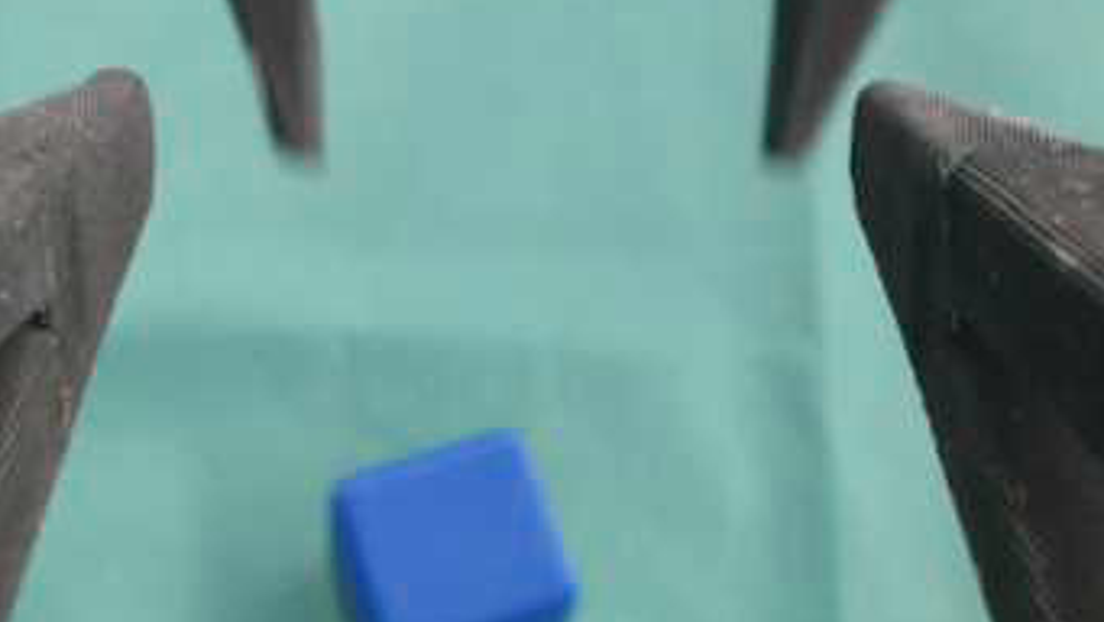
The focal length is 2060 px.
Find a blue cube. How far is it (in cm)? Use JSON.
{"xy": [451, 568], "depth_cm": 39.7}
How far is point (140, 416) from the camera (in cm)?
45.5
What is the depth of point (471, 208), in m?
0.49
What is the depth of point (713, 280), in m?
0.48
